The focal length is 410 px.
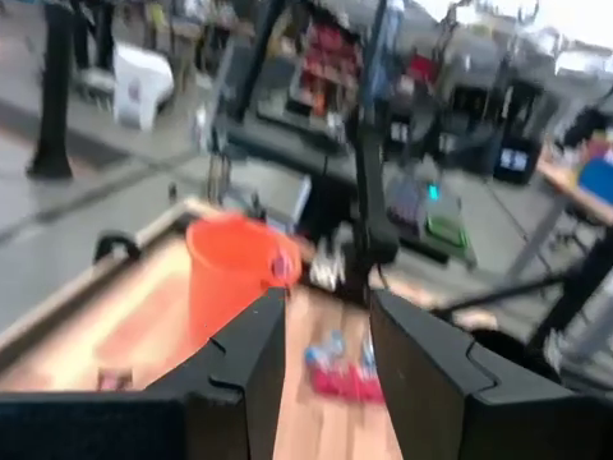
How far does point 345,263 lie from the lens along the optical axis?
0.79m

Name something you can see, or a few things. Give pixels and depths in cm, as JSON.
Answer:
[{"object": "orange bucket", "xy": [231, 274], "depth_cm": 52.1}, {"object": "wooden worktop", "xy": [155, 321], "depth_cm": 58.5}]

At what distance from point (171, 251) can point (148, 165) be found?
9.221ft

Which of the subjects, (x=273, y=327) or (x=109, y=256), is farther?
(x=109, y=256)

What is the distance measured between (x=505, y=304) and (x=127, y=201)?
2423mm

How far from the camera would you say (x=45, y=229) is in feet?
6.85

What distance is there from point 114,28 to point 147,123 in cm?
125.1

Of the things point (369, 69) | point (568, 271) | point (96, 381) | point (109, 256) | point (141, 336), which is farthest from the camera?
point (369, 69)

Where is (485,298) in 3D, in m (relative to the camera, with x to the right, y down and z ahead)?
(0.333, 0.127, 0.778)

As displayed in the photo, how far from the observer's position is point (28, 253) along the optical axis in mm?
1873

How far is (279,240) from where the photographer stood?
65.4cm

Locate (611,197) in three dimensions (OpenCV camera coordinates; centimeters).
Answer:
(184.3, -19.7, 255.0)

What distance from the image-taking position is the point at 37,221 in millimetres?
2124

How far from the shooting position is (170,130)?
423.0cm

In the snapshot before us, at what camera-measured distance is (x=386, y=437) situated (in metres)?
0.55

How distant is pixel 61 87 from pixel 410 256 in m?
2.38

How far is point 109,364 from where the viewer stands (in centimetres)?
49.4

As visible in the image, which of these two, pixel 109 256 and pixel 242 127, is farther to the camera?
pixel 242 127
